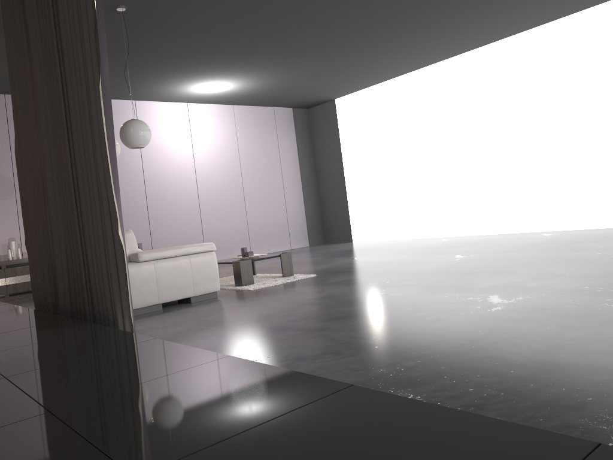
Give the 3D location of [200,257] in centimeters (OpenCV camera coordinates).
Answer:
(-99, 51, 499)

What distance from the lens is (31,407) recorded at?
51.1 inches

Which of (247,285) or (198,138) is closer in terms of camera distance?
(247,285)

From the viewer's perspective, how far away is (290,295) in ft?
15.2

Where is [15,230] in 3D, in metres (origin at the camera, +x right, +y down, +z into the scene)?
(-4.27, 0.39, 7.80)

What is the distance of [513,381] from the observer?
1.91 meters

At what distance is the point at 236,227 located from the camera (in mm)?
10230

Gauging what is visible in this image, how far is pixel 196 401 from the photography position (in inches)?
47.0

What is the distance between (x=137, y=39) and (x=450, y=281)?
180 inches

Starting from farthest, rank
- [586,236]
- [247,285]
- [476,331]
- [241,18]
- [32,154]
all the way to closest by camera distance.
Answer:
[586,236]
[241,18]
[247,285]
[32,154]
[476,331]

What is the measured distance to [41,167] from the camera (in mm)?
3557

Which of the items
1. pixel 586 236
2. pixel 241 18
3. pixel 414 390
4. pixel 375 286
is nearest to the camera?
pixel 414 390

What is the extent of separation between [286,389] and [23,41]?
3.40m

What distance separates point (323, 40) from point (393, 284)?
3.97m

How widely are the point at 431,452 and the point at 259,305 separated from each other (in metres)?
3.59

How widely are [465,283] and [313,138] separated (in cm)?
788

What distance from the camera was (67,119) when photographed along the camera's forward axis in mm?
3083

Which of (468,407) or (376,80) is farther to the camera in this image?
(376,80)

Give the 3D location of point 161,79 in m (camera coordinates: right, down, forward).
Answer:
(-2.21, -1.90, 8.08)

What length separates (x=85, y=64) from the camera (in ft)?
8.82

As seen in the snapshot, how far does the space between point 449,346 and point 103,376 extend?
5.15 feet

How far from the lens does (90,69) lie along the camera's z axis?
105 inches

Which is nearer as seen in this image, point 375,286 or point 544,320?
point 544,320
